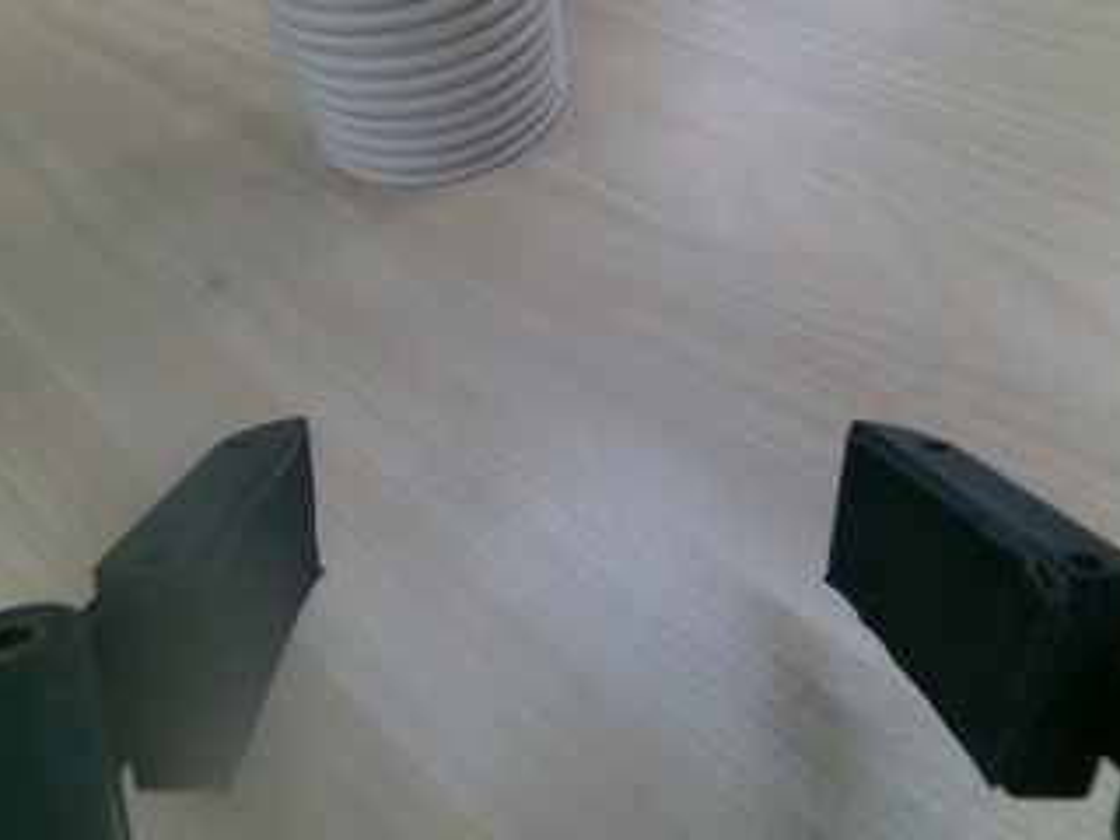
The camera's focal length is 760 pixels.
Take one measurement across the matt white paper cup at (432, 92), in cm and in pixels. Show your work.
Real size ≈ 6.7 cm
Opposite edges: (302, 92), (565, 92)
Size in pixels = 565 − 302 = 263 px
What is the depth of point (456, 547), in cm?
14.0
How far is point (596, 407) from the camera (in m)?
0.152
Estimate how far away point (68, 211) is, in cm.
21.6
